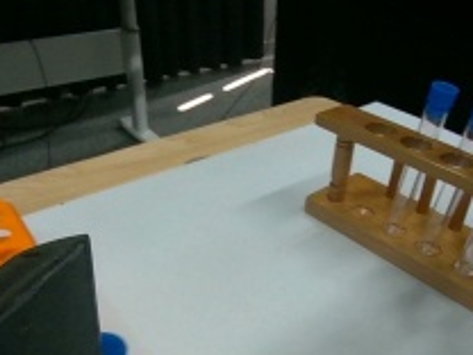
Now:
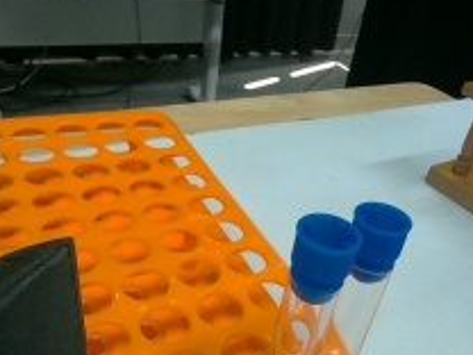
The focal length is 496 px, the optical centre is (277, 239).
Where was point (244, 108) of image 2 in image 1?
[130, 158]
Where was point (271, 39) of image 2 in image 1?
[198, 57]
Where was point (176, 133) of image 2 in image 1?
[15, 221]
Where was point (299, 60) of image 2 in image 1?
[230, 72]
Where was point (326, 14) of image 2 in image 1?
[248, 24]
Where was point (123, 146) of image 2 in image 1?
out of view
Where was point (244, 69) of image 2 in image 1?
[176, 90]
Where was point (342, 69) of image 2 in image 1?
[271, 76]
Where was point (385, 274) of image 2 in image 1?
out of view
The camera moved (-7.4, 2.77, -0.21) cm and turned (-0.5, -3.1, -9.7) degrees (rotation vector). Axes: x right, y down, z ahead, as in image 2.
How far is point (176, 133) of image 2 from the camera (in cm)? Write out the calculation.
In image 1: (15, 221)
Lens distortion: small
Corrected for the turn = (15, 221) rotated by (0.5, 3.1, 9.7) degrees = (55, 177)
Shift in x = 55 - 176 = -121 px
Pixels from centre = 55 - 277 = -222 px
Depth = (focal length * move right - pixels from centre * move ahead) / shift = (496 * (-7.4) - (-222) * (-0.21)) / (-121) = (-3670.4 - 46.62) / (-121) = -3717.02 / (-121) = 30.7 cm
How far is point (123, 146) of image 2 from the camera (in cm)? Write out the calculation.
In image 1: out of view, so can't triangulate
Depth by eye ≈ 29.3 cm
